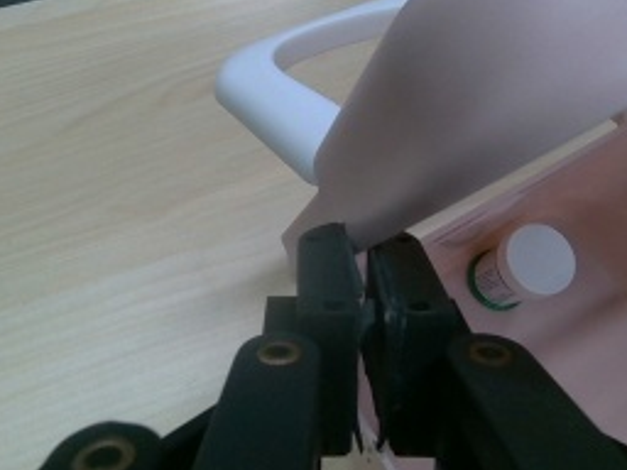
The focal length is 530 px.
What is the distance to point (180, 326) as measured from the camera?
31.5cm

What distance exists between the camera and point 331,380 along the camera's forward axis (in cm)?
8.0

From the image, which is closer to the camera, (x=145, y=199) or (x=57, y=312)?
(x=57, y=312)

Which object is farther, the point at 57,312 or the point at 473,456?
the point at 57,312

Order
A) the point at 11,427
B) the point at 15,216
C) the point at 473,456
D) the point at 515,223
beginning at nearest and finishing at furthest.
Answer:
the point at 473,456 → the point at 11,427 → the point at 15,216 → the point at 515,223

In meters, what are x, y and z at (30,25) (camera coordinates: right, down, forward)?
(-0.201, -0.149, 0.372)

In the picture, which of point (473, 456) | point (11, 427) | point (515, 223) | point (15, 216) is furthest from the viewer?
point (515, 223)

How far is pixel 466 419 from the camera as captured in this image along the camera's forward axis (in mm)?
67

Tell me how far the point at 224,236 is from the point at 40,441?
15.5cm

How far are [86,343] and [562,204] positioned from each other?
311 mm

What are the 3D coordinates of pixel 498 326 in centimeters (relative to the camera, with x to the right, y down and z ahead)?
(11.5, 5.7, 33.4)

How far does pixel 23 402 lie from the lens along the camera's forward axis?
29.3 cm

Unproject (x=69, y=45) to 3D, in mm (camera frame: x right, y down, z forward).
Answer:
(-172, -134, 370)

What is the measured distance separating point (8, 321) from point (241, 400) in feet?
0.975

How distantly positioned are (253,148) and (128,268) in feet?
0.370

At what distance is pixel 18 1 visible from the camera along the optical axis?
1.112m

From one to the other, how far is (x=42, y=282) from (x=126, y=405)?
9.0 centimetres

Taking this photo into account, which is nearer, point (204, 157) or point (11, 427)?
point (11, 427)

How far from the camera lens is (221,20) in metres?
0.390

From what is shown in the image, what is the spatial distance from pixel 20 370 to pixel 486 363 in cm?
30.1

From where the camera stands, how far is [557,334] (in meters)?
0.336

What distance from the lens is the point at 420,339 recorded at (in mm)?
79

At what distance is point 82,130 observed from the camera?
1.147 feet
